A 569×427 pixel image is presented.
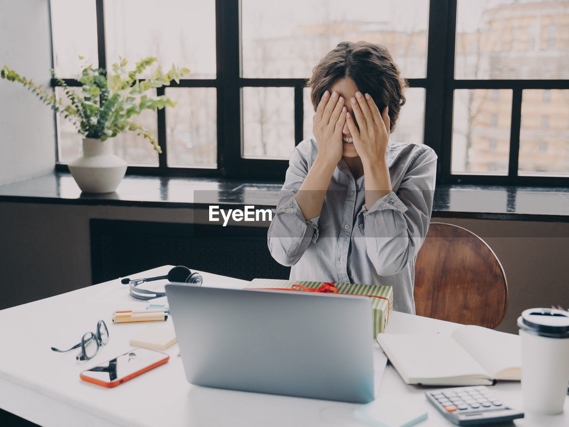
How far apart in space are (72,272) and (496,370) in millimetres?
1994

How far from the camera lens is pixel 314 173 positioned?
4.24 ft

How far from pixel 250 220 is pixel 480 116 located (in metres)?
1.12

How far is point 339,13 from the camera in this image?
7.98ft

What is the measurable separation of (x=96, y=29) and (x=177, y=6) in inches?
17.9

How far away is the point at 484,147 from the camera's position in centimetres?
238

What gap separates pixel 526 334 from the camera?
2.27 feet

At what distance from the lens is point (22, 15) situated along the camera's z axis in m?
2.57

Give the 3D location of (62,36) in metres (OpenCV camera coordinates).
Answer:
(-1.14, -0.91, 2.78)

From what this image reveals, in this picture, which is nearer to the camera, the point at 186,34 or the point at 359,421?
the point at 359,421

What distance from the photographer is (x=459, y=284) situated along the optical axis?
54.5 inches

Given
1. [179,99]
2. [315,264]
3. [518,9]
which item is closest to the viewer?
[315,264]

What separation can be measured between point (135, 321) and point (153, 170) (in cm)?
174

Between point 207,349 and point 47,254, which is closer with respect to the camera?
point 207,349

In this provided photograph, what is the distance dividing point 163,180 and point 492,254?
5.62ft

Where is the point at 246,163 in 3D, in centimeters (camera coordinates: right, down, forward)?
(-18, -24, 263)

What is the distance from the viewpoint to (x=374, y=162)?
1.25 metres

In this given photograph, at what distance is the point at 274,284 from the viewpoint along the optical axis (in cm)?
114

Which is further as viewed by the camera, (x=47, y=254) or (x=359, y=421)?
(x=47, y=254)

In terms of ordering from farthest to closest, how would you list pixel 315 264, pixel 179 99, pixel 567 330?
1. pixel 179 99
2. pixel 315 264
3. pixel 567 330

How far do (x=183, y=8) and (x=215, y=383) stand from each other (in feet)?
7.32

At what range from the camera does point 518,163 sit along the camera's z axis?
7.74 feet

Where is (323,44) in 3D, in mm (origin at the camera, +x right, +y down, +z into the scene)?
(179, -774, 2469)
